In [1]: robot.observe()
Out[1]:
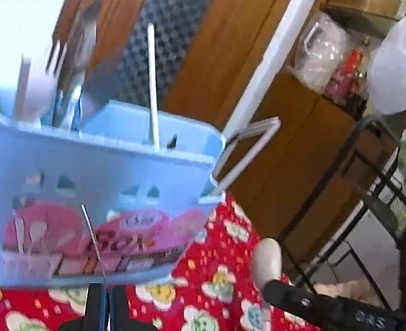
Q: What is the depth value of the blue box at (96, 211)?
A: 7.6 in
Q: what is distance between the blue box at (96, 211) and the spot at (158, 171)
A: 1.8 in
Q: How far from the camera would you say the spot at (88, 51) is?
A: 8.0 in
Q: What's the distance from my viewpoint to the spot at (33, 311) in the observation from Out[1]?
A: 7.2 in
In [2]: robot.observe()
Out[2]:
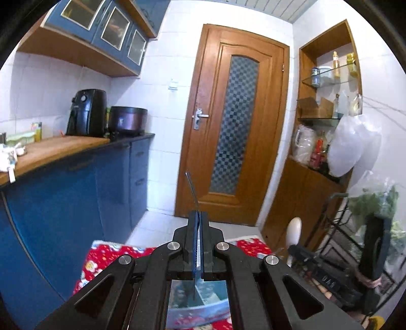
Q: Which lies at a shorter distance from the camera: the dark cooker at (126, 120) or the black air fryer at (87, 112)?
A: the black air fryer
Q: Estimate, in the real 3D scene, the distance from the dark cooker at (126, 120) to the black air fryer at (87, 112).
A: 14.1 in
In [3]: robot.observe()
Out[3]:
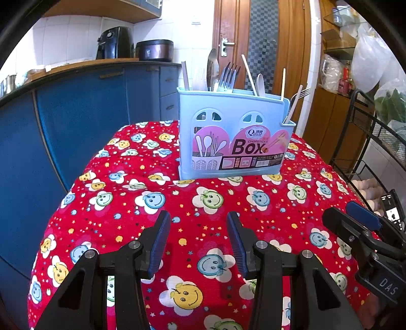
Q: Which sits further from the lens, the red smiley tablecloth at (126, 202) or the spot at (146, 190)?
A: the spot at (146, 190)
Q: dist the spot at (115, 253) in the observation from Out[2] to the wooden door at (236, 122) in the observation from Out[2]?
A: 49.7 in
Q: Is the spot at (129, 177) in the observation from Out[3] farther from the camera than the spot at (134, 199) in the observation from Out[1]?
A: yes
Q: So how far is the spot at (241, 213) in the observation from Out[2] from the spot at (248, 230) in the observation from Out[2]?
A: 8.0 in
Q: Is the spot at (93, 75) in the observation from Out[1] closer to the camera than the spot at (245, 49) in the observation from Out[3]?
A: yes
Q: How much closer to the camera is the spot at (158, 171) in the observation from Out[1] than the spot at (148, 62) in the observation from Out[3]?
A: 19.6 in
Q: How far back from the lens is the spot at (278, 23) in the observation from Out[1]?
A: 55.3 in
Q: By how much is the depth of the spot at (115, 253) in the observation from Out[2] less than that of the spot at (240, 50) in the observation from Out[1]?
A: 42.1 in
